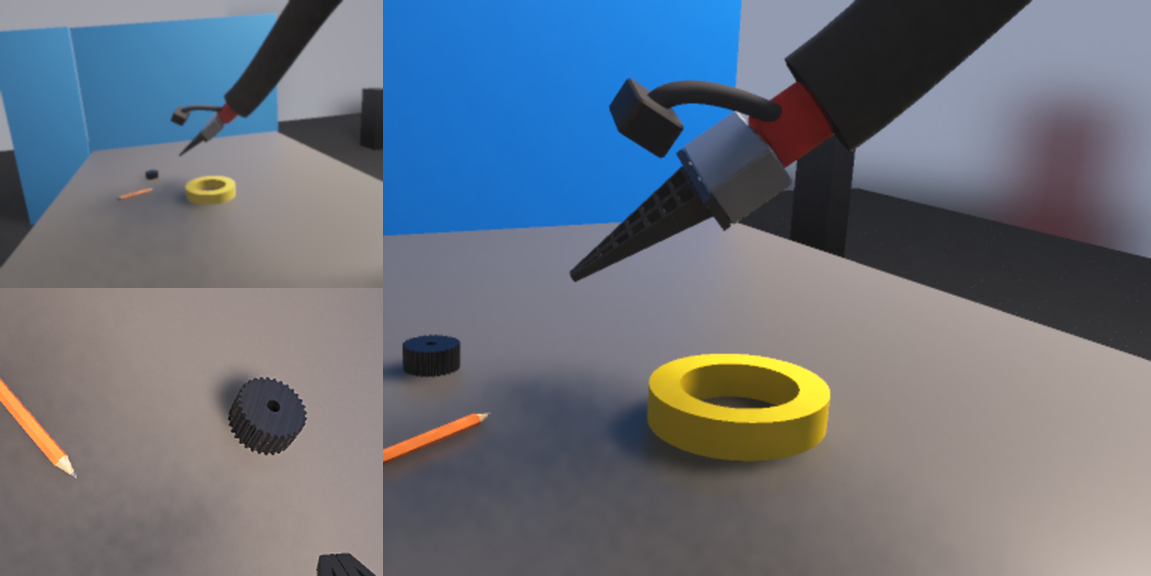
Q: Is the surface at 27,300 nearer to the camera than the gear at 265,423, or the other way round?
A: The gear at 265,423.
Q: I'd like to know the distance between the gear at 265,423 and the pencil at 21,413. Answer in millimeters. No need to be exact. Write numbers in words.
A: One hundred fifteen millimetres.
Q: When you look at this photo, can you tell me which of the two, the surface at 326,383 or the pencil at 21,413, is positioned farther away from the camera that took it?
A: The surface at 326,383.
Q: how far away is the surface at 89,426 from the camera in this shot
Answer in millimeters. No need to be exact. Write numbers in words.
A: One hundred ninety-nine millimetres.
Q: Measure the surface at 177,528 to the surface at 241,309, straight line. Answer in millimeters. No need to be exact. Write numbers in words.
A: One hundred fifty-six millimetres.
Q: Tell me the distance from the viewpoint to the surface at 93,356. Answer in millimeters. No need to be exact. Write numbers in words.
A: Two hundred twenty-two millimetres.
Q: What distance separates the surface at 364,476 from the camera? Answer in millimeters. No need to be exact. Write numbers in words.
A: Two hundred nineteen millimetres.
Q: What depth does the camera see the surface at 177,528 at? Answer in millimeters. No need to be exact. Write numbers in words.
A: One hundred eighty-one millimetres.
